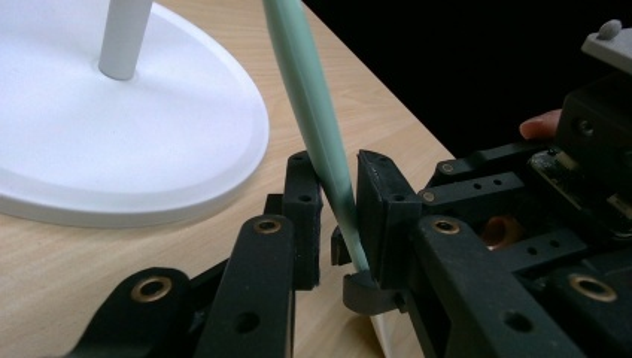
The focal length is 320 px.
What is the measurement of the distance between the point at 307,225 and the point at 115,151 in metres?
0.133

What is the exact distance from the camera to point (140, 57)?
21.9cm

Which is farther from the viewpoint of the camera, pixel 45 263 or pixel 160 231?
pixel 160 231

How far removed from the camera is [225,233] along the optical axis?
0.604 ft

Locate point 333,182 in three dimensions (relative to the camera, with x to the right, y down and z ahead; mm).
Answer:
(5, 1, 97)

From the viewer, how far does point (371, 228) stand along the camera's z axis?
0.286 ft

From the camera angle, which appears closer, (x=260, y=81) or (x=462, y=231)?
(x=462, y=231)

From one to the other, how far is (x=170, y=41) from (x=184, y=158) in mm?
119

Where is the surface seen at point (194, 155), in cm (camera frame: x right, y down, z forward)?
(-7.2, -1.4, 19.3)

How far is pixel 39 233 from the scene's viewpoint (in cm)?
13.4

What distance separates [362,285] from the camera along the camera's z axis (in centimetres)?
12.7

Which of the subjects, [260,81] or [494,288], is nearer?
[494,288]

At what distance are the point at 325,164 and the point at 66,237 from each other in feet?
0.400

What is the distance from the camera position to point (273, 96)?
30.3cm

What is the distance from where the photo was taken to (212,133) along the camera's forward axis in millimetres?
213

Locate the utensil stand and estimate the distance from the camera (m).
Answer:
[112,118], 0.176 m

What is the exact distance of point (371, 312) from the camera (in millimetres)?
134

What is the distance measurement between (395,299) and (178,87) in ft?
0.630
